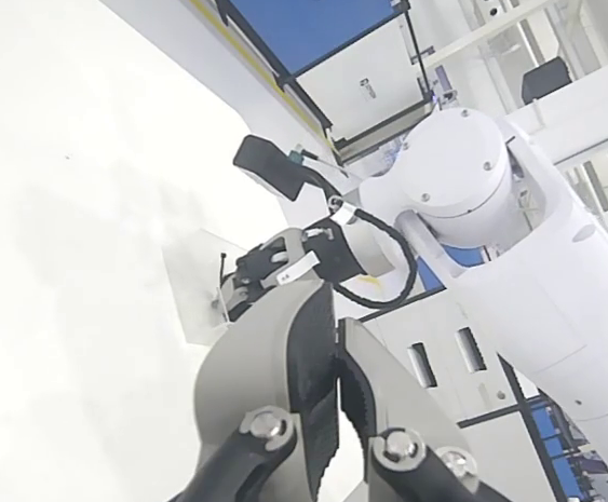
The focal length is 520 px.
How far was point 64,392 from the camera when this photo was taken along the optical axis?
29.4 cm

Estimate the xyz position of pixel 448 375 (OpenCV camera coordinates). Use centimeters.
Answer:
(32.9, 28.2, 106.9)

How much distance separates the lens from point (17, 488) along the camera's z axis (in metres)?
0.242

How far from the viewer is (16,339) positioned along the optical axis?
28.3cm

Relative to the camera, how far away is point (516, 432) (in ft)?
3.084

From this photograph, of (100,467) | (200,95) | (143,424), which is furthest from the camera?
(200,95)

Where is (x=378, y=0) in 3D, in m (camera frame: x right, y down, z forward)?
(0.398, -1.291, 2.741)

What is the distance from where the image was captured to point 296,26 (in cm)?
280.1

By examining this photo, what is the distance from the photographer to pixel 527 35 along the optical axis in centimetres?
455.6

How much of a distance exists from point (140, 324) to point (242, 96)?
224.9cm

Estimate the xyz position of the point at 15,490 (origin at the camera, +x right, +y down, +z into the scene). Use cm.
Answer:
(-14.6, 12.1, 24.1)

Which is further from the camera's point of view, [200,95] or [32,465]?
[200,95]

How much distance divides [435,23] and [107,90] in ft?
16.448

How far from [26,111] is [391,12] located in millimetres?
2831

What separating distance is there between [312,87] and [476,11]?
236.9cm

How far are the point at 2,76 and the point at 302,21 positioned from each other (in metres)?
2.654

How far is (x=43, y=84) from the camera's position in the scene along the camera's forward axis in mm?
405

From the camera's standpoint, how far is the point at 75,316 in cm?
32.9

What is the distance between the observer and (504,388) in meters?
0.991

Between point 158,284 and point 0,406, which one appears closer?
point 0,406

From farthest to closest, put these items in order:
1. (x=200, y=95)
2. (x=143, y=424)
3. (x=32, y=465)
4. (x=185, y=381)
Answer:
(x=200, y=95)
(x=185, y=381)
(x=143, y=424)
(x=32, y=465)

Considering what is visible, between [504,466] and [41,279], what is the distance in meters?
0.934
